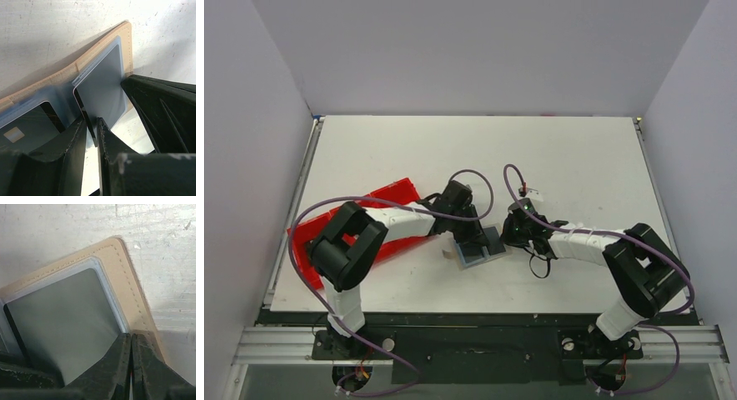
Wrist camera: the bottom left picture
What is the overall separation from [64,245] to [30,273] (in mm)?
30

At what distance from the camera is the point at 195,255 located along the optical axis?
0.422ft

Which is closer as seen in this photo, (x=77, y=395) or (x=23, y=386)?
(x=77, y=395)

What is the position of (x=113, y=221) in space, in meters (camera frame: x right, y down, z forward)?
(0.008, -0.039, 0.145)

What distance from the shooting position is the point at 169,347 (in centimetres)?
14.5

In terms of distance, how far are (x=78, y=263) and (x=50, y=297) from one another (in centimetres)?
2.7

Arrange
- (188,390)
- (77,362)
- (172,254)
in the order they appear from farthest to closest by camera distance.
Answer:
(77,362) → (172,254) → (188,390)

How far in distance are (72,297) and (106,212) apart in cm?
4.8

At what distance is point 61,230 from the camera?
161 millimetres

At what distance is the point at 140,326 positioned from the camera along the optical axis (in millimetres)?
150

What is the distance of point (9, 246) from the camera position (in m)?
0.181

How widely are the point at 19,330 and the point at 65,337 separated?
0.034 m

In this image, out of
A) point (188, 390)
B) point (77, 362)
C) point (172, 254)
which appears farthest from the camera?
point (77, 362)

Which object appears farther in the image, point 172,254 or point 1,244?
point 1,244

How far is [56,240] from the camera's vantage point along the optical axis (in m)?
0.164

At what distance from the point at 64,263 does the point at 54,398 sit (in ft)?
0.445

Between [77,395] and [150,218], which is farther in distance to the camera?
[150,218]

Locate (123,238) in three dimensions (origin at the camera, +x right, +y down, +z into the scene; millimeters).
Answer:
(12, -30, 144)

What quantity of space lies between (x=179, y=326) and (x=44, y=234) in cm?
8.7

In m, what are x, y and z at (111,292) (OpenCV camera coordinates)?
(0.007, -0.005, 0.153)

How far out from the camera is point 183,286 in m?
0.135

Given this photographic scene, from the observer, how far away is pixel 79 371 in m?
0.169

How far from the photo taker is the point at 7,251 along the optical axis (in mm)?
183
